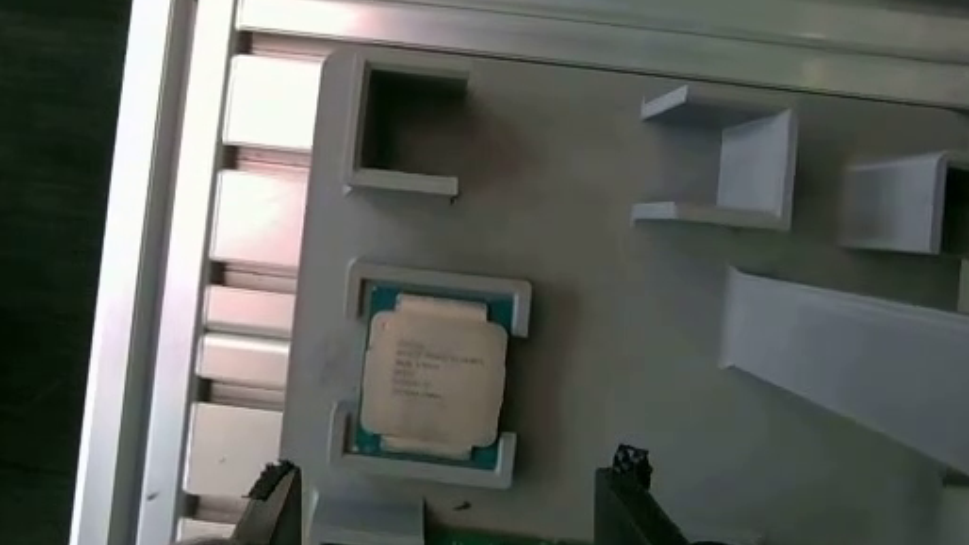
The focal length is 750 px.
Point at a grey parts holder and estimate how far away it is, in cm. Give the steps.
Location: (928, 202)
Edges: (924, 155), (924, 253)
Span in the image = 253 - 155 = 98 px
Actual span ≈ 2.8 cm
Distance = focal length * actual span / span in the image = 750 * 2.8 / 98 = 21.4 cm
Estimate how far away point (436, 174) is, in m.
0.248
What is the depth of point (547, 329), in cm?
24.6
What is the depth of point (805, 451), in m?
0.244
